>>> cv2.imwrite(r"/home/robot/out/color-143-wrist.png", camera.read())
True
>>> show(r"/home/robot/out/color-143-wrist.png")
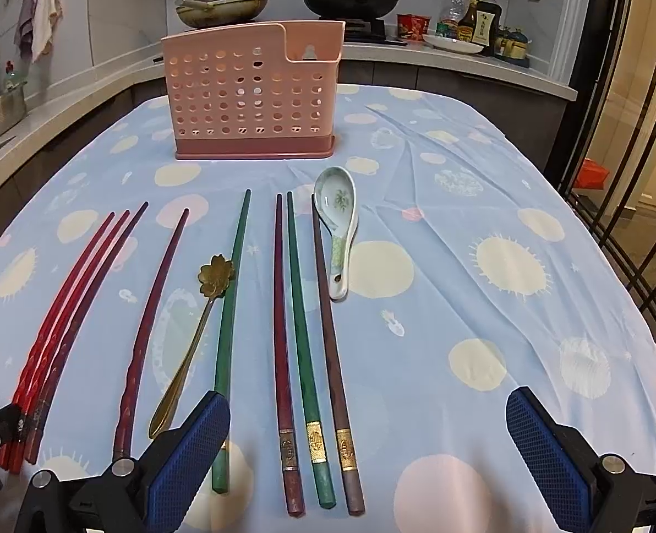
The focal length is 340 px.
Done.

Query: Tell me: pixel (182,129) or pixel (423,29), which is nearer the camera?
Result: pixel (182,129)
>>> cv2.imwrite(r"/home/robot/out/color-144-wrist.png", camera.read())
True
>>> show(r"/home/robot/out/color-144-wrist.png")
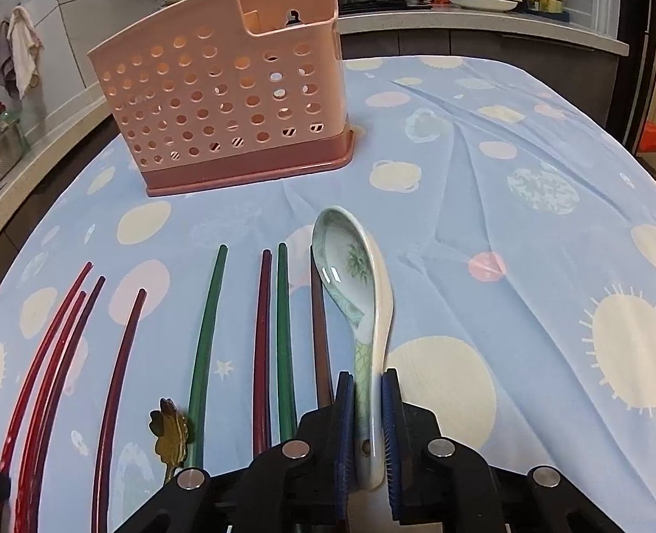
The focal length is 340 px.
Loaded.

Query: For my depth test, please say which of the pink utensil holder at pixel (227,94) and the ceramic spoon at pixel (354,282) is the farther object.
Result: the pink utensil holder
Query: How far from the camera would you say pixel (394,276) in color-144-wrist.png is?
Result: 15.8 centimetres
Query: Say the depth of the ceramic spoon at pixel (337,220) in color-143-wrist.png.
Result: 26.2 centimetres
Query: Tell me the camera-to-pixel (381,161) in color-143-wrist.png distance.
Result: 34.5 centimetres
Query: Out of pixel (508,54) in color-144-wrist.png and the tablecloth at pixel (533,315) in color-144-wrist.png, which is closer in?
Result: the tablecloth at pixel (533,315) in color-144-wrist.png
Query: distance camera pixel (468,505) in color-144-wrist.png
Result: 4.9 centimetres
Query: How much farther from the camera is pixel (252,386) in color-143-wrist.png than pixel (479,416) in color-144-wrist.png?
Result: 5.7 centimetres
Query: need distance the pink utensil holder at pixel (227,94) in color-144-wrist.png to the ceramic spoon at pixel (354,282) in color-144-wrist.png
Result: 15.2 centimetres
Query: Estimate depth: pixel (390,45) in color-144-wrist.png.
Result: 65.4 centimetres
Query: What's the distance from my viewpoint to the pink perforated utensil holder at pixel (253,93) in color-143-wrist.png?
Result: 30.3 centimetres
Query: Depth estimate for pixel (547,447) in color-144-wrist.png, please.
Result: 9.0 centimetres
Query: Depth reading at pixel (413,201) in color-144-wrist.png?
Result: 19.4 centimetres
